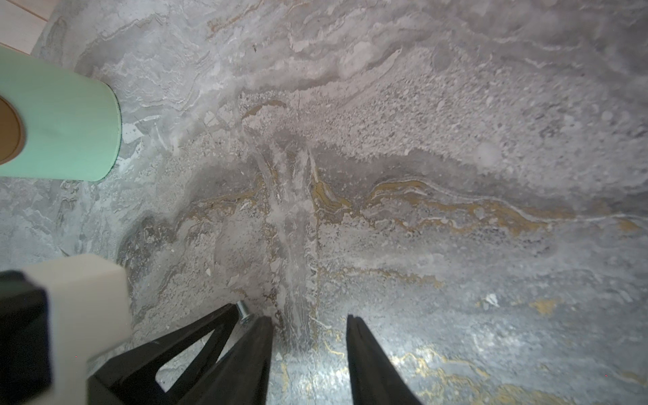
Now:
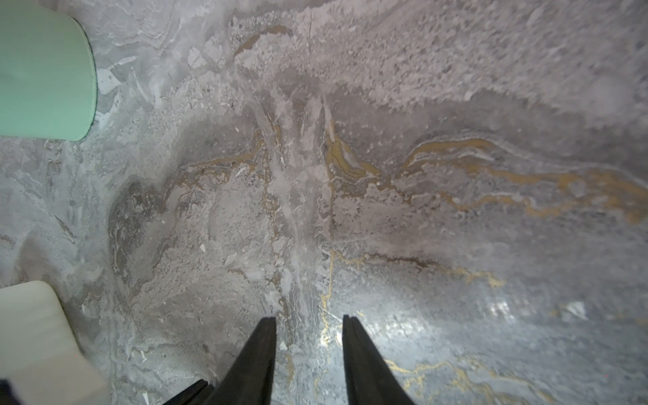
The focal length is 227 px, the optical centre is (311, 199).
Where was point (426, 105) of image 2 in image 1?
[380, 158]
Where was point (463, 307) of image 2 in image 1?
[417, 306]
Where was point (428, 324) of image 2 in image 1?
[394, 322]
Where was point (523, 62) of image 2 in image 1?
[438, 132]
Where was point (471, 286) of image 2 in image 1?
[422, 288]
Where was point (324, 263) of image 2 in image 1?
[312, 278]
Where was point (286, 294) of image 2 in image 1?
[281, 307]
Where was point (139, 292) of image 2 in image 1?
[143, 319]
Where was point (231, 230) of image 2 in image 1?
[235, 254]
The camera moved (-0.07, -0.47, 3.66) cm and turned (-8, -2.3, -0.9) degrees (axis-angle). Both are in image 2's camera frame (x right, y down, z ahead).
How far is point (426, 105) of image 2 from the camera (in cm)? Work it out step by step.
In image 1: (380, 158)
Lens distortion: small
Corrected for the turn = (380, 158) rotated by (8, 2.3, 0.9) degrees = (394, 125)
Disparity in x = 394 - 426 = -32 px
Pixels from centre = 394 - 311 = 83 px
Depth = (focal length × move right - pixels from centre × move ahead) / disparity = (227 × (-0.07) - 83 × 3.66) / (-32) = (-15.89 - 303.78) / (-32) = -319.67 / (-32) = 10.0 cm
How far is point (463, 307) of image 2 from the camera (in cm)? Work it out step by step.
In image 1: (417, 306)
Lens distortion: small, but non-square pixels can throw off triangulation
Estimated depth ≈ 10.3 cm
